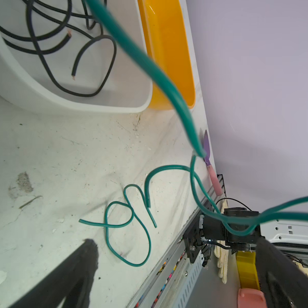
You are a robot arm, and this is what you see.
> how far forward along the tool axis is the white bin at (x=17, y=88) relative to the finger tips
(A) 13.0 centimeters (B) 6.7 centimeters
B
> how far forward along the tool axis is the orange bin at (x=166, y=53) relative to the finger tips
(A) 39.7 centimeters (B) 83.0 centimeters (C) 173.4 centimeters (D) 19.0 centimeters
A
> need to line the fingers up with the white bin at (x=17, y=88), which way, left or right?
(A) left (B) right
A
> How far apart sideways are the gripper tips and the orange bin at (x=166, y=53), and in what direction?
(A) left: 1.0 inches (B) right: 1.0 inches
A
